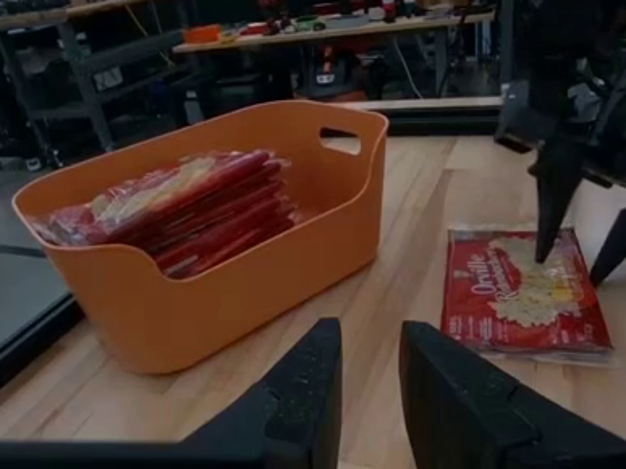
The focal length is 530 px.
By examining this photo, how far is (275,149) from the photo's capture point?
53.1 centimetres

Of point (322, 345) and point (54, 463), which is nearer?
point (54, 463)

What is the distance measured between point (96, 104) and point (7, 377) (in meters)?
3.227

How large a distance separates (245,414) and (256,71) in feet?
9.974

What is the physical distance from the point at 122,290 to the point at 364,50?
9.011 feet

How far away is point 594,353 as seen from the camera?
32.4cm

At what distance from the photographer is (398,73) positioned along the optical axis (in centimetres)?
293.7

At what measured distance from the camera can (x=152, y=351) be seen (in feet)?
1.171

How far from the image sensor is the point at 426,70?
2.963 meters

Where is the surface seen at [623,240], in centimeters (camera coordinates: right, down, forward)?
(22.9, 0.4, 37.7)

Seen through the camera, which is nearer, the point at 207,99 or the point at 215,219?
the point at 215,219

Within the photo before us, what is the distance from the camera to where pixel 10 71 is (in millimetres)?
3262

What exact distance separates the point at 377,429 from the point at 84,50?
3.594 m

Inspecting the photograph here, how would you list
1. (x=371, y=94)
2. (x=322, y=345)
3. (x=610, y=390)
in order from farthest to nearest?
1. (x=371, y=94)
2. (x=610, y=390)
3. (x=322, y=345)

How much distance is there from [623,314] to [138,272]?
0.324m

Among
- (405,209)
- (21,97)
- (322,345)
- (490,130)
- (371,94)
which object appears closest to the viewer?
(322,345)

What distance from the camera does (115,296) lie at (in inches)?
12.94

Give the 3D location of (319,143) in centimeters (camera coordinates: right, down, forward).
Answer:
(0.7, -8.8, 51.0)

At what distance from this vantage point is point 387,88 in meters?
2.963

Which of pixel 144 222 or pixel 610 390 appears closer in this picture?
pixel 610 390

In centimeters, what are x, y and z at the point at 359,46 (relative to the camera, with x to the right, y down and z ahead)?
(25.2, -100.4, 282.3)

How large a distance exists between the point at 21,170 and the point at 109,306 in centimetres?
393.5

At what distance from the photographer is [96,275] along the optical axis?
320 millimetres
